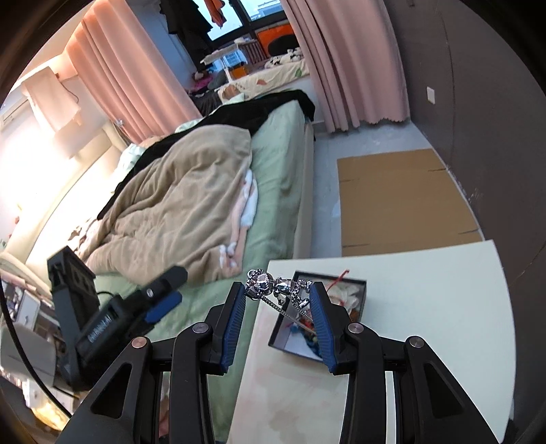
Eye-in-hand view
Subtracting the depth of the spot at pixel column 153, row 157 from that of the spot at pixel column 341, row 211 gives two hundred ninety-two millimetres.
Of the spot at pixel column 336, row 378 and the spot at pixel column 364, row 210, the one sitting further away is the spot at pixel column 364, row 210.
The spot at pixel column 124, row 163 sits nine hundred thirty-seven millimetres from the camera.
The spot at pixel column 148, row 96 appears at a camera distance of one thousand three hundred twenty-two millimetres.
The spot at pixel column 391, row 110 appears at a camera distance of one thousand one hundred seventy-four millimetres.
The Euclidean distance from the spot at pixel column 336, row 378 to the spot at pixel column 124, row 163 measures one thousand three hundred forty-two millimetres.
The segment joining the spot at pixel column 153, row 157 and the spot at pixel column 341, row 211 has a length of eight hundred eighty-one millimetres.
